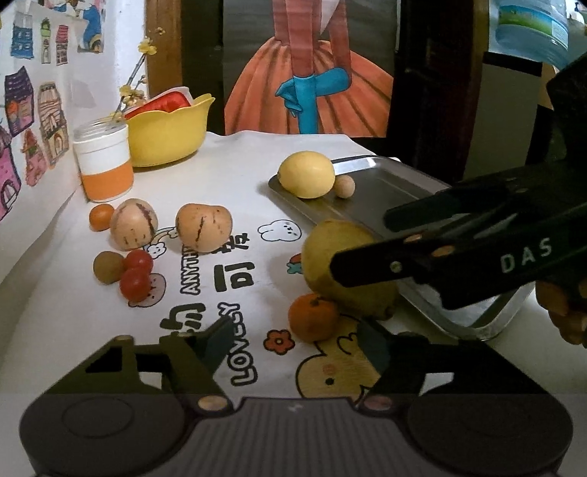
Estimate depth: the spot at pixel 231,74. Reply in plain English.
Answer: It's about 28.1 inches away.
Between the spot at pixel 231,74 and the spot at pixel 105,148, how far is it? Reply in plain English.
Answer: Estimated: 22.1 inches.
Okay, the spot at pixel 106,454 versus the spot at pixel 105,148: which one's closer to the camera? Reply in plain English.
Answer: The spot at pixel 106,454, I think.
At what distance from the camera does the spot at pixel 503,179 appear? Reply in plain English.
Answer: Approximately 5.5 inches.
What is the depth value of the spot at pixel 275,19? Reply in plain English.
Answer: Maybe 25.7 inches.
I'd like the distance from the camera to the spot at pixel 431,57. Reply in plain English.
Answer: Approximately 31.3 inches.
